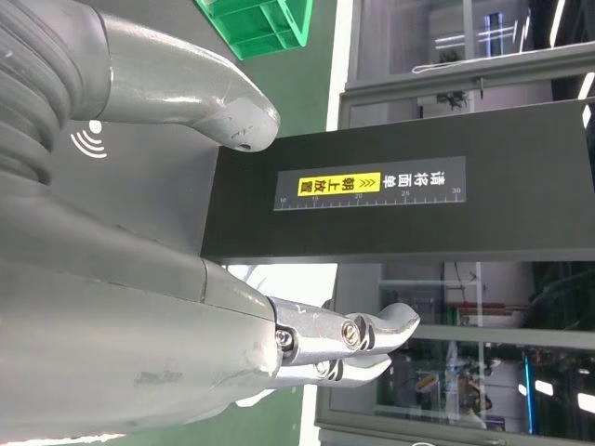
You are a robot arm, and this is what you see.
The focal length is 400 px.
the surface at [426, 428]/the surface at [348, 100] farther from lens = the surface at [348, 100]
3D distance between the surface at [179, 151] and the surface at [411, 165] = 22.2 centimeters
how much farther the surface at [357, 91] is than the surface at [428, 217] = 226.0 centimeters
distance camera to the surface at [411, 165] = 35.5 centimeters
